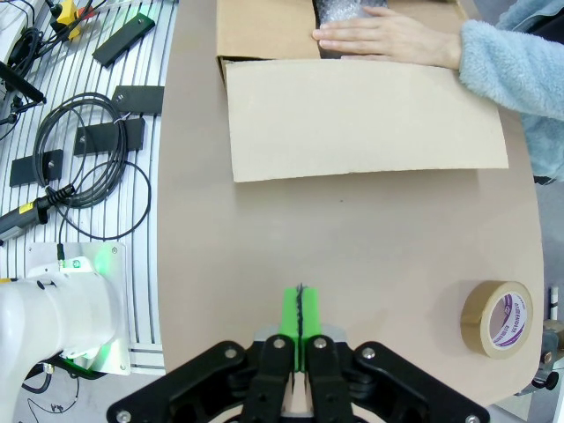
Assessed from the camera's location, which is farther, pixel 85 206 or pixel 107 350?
pixel 85 206

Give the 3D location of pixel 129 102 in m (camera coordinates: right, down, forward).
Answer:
(-0.295, -0.226, 0.527)

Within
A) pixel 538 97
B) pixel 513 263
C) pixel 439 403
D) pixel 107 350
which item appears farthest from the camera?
pixel 107 350

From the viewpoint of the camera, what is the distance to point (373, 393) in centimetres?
9.4

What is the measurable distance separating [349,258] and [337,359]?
0.970ft

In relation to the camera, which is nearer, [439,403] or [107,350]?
[439,403]

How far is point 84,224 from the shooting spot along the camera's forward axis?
50.8 centimetres

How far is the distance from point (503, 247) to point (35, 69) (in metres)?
1.055

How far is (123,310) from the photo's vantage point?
482 mm

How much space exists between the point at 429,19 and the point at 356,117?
0.694 feet

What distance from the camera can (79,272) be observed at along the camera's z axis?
1.440 ft

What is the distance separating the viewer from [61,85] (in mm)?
542

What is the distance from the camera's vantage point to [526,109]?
0.289 meters

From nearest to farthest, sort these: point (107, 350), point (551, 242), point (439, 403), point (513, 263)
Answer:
1. point (439, 403)
2. point (513, 263)
3. point (107, 350)
4. point (551, 242)

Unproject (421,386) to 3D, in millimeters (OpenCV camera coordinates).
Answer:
(42, 50, 80)

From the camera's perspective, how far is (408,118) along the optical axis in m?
0.304

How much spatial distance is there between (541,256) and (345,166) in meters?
0.408

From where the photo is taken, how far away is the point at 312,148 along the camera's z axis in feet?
0.969

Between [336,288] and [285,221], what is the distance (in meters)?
0.103

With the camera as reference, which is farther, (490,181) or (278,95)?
(490,181)

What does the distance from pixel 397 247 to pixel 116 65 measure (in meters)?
0.648

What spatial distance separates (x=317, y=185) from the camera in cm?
39.2

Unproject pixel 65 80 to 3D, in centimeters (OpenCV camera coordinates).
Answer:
(-49.3, -31.7, 54.4)
